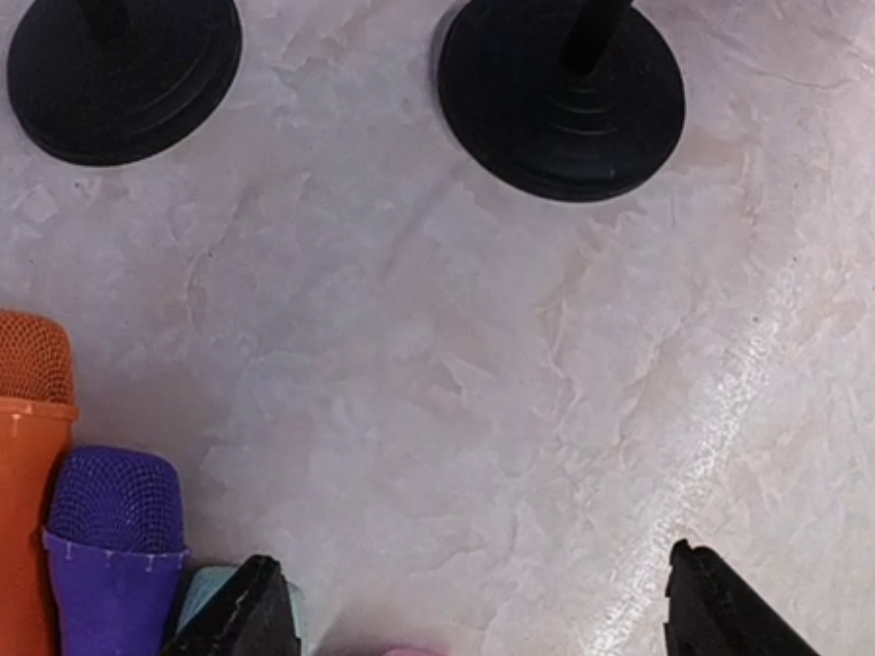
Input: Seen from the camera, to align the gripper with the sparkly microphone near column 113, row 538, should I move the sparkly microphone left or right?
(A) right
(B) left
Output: A
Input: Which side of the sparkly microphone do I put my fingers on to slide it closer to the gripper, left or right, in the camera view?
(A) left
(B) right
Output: A
